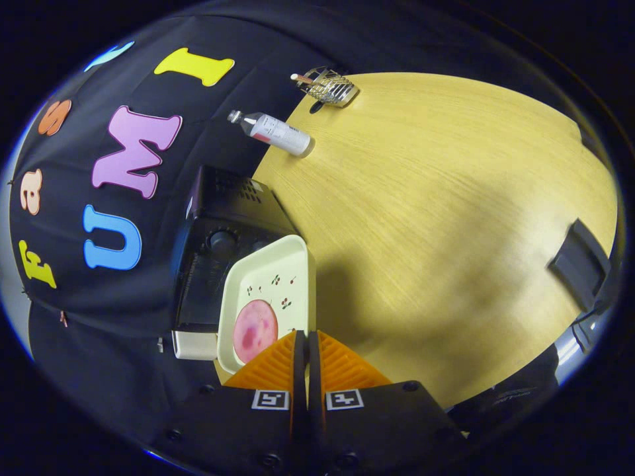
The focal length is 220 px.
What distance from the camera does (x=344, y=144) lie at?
36.3 centimetres

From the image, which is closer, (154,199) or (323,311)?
(323,311)

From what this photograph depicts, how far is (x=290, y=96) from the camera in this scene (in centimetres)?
65.0

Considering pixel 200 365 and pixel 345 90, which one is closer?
pixel 345 90

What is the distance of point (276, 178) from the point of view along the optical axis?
547mm

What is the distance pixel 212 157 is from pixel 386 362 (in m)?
0.811

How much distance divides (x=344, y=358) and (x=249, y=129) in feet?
1.426

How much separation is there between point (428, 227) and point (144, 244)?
94.5 centimetres

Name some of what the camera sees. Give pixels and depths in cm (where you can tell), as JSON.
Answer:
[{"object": "bench", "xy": [439, 218], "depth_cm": 20.7}, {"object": "toaster oven", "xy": [217, 264], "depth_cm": 29.5}, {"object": "pink food slice", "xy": [254, 330]}, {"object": "tray", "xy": [267, 278]}]

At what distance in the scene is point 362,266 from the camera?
0.274 m

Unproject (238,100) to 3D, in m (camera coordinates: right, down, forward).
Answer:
(-0.267, -0.561, 0.576)

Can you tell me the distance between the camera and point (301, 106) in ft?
1.879

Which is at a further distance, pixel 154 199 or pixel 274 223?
pixel 154 199

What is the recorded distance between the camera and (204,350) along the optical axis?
53.5 cm

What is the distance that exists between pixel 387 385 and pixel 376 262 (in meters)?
0.201

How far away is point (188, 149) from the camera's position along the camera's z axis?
0.598 m

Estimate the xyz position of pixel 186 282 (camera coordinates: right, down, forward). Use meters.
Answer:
(-0.205, 0.079, 0.290)

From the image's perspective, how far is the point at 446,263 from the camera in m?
0.191
